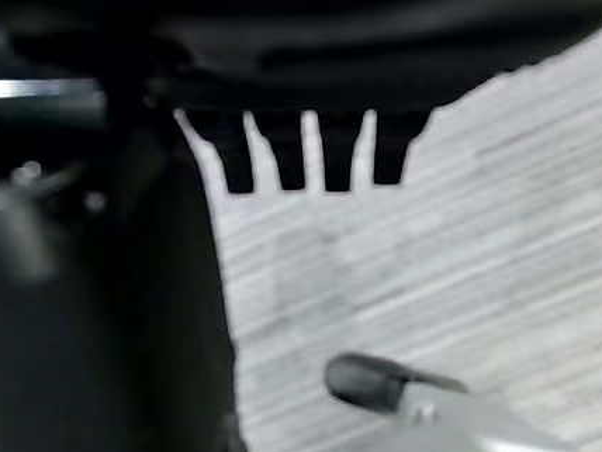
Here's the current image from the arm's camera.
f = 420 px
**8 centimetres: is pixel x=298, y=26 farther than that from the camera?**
No

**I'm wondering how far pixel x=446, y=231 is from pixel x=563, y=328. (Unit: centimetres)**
20.7 centimetres

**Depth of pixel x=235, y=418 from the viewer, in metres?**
0.119 metres

